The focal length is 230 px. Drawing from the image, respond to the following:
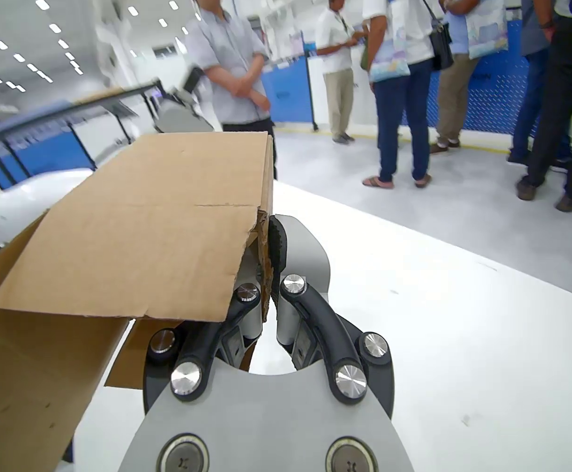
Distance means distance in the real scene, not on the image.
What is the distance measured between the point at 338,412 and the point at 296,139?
387.8 cm

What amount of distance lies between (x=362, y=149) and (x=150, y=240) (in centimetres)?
297.4

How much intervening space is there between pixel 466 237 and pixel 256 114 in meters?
1.387

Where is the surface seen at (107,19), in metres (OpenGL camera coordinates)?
(-3.370, 4.075, -3.699)

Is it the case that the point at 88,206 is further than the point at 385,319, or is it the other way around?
the point at 385,319

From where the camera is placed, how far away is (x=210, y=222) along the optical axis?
0.073m

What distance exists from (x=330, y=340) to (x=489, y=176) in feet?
7.575

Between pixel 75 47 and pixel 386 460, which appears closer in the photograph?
pixel 386 460

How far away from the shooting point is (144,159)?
100 millimetres

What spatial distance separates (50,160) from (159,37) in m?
3.515

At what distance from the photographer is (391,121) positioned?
4.918 ft

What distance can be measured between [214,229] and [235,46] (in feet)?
4.868

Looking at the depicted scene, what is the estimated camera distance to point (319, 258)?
9.7cm

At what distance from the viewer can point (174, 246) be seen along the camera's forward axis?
0.066 metres

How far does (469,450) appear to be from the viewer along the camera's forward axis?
0.188 meters

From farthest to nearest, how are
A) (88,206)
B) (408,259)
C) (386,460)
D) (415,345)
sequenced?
(408,259) > (415,345) > (88,206) > (386,460)

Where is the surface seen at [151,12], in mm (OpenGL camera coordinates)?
(-2632, 4345, -3911)

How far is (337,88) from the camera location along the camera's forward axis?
260.5cm

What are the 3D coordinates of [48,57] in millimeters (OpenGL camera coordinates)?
(-4479, 3359, -3633)

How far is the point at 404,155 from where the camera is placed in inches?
90.01

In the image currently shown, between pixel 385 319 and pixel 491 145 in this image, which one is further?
pixel 491 145

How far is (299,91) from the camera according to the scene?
3.545 m

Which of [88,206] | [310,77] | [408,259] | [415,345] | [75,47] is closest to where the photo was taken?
[88,206]
